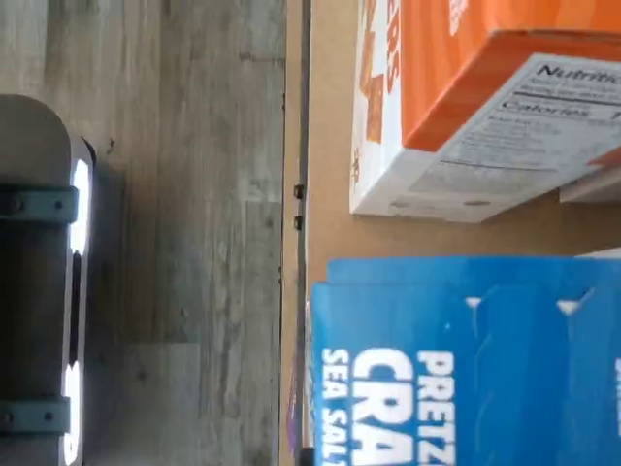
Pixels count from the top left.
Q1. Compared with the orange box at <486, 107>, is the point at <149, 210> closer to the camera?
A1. No.

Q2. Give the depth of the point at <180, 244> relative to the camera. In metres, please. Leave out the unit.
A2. 1.032

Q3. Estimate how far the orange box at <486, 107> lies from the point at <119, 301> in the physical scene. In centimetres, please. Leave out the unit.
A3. 95.2

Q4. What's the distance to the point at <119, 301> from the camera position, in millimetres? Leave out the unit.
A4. 1011

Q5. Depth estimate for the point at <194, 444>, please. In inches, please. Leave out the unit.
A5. 39.1

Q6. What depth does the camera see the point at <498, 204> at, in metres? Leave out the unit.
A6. 0.267

